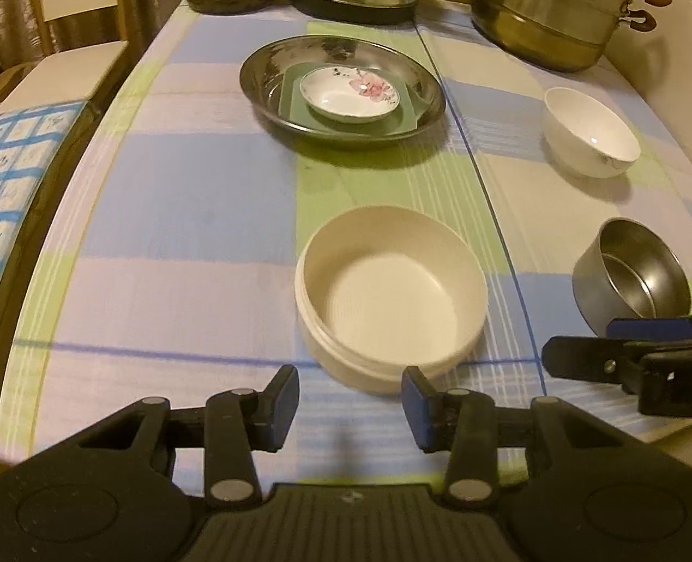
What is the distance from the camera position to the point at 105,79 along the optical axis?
37.75 inches

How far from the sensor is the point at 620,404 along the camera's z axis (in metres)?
0.257

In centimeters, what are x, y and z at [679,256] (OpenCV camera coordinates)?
(38.8, -2.7, 35.5)

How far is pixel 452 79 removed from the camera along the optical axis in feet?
1.542

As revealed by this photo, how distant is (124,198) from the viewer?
0.303 metres

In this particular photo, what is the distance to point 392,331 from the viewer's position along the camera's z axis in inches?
10.63

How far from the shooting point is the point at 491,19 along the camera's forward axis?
52.7 cm

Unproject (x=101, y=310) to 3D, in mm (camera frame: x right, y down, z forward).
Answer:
(-172, 21, 249)

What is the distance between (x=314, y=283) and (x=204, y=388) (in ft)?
0.317

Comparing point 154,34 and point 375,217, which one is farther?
point 154,34

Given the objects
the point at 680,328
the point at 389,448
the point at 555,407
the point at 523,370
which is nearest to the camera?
the point at 555,407

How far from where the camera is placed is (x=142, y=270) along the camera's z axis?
27.0cm

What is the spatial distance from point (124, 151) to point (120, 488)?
0.363m

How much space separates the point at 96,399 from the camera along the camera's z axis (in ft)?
0.711

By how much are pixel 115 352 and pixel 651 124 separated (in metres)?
0.806

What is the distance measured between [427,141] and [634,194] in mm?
273

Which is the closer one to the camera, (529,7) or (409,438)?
(409,438)

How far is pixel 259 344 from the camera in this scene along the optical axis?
25.5cm

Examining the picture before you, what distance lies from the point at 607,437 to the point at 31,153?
3.372 ft

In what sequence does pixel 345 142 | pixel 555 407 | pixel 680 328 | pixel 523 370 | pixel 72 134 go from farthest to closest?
pixel 72 134
pixel 345 142
pixel 523 370
pixel 680 328
pixel 555 407

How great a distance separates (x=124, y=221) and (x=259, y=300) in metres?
0.136

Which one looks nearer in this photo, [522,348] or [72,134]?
[522,348]

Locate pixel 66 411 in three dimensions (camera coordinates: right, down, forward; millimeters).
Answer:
(-181, 85, 208)
